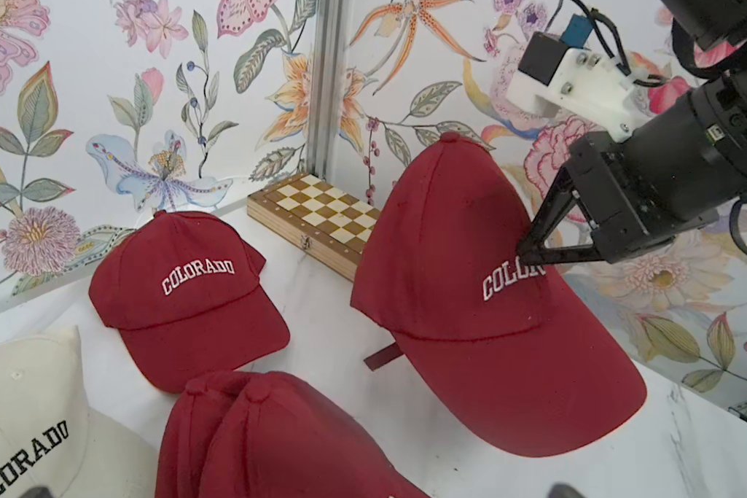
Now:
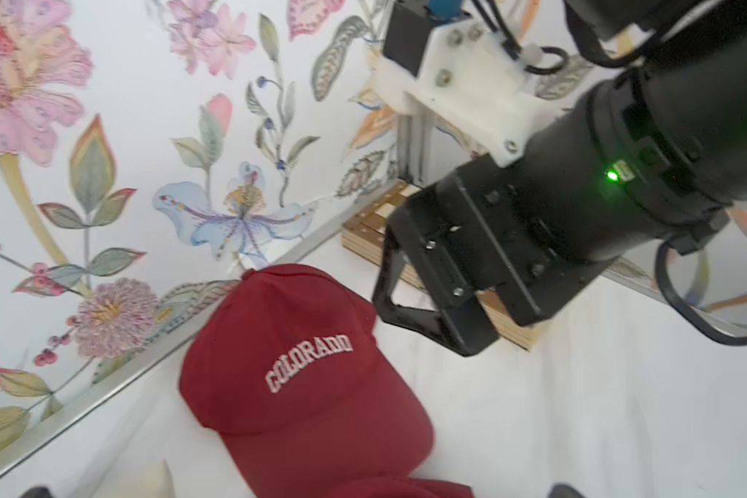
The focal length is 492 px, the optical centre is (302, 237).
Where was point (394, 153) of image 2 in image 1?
[304, 152]
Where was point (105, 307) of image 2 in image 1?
[32, 229]
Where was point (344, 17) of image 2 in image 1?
[265, 28]
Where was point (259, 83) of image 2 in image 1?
[189, 67]
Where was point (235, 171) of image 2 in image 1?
[161, 137]
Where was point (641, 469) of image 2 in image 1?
hidden
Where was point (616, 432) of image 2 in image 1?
hidden
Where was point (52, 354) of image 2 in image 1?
out of view
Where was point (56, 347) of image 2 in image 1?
out of view
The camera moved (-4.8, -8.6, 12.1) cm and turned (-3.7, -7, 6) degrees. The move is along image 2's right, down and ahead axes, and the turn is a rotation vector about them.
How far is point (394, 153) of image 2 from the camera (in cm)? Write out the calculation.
Match in image 1: (304, 152)
Lens distortion: small
Corrected for the turn = (304, 152) rotated by (3.7, 7, -6) degrees = (354, 115)
Disparity in x = 354 - 394 = -40 px
Pixels from centre = 354 - 302 = 52 px
Depth = (focal length * move right - pixels from centre * move ahead) / disparity = (492 * (-4.8) - 52 * 12.1) / (-40) = (-2361.6 - 629.2) / (-40) = -2990.8 / (-40) = 74.8 cm
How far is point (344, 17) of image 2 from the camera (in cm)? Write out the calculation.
Match in image 1: (265, 28)
Lens distortion: small, but non-square pixels can throw off triangulation
Depth by eye ~ 57.7 cm
